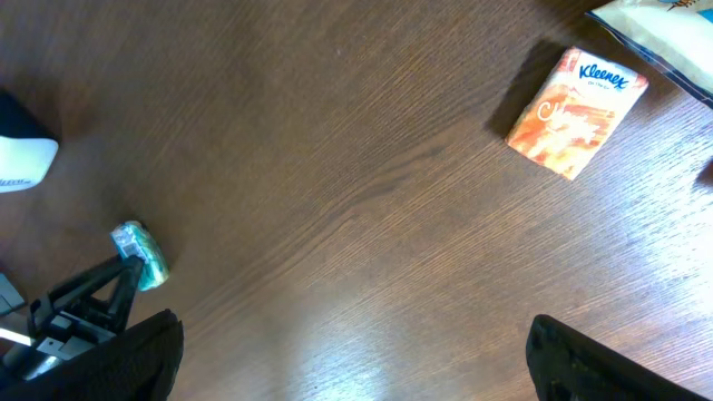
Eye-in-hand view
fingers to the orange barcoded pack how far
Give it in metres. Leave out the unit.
0.233
